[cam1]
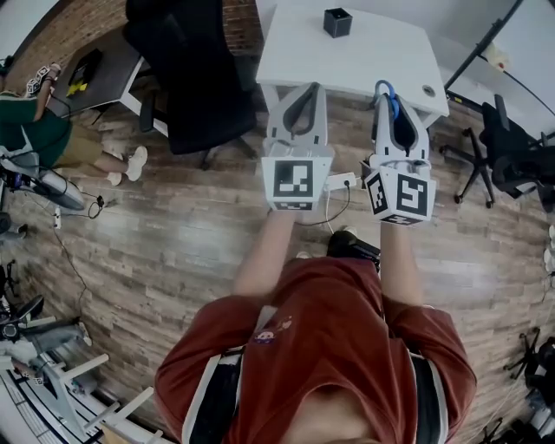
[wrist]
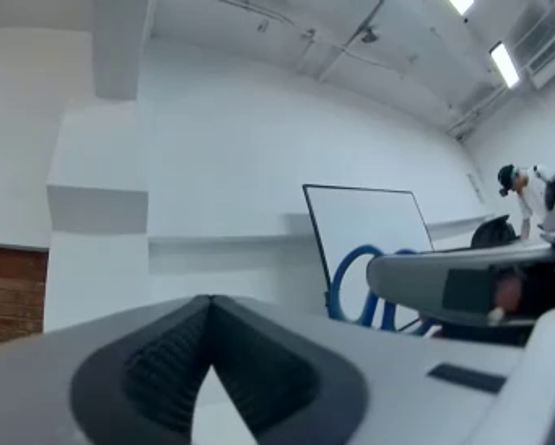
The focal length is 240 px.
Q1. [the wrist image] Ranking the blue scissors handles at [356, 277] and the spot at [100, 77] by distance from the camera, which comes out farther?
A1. the blue scissors handles at [356, 277]

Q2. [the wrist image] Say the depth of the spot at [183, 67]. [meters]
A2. 1.47 m

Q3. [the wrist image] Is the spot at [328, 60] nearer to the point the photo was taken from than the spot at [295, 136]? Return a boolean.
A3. false

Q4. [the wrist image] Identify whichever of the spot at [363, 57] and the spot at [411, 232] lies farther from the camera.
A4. the spot at [363, 57]

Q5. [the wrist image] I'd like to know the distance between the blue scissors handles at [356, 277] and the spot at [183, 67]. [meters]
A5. 1.79 m

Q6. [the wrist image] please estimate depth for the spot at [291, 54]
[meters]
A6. 2.01 m

